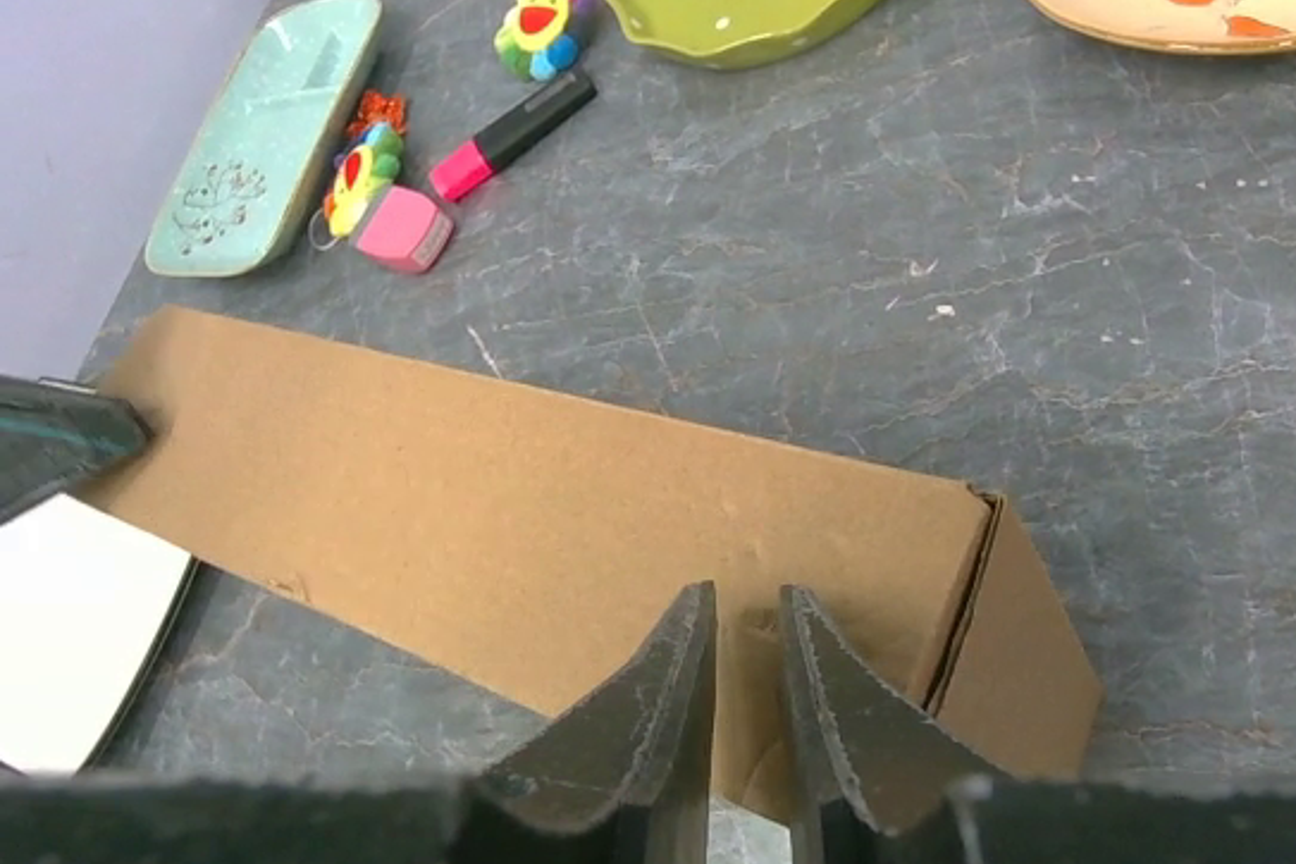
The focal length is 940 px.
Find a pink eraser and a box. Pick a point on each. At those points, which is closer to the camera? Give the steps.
Pink eraser: at (406, 230), depth: about 50.7 cm
Box: at (502, 528), depth: about 18.3 cm
Depths: 18.3 < 50.7
Answer: box
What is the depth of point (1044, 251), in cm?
36.6
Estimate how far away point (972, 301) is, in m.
0.37
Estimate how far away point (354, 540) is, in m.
0.20
